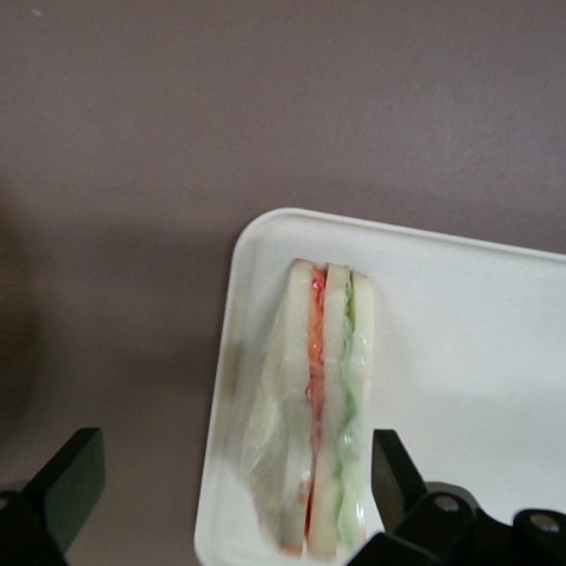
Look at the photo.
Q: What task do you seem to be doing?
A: I seem to be picking up a wrapped sandwich from a white tray or placing it there.
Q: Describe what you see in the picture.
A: A sandwich in clear wrapping, with red and green fillings between slices of white bread, lies on a white tray on a brownish surface, with black gripper fingers at the bottom of the view.
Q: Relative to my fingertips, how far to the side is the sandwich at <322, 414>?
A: 4.0 cm to the right
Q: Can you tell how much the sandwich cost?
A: No, I can't tell its price from the photo.
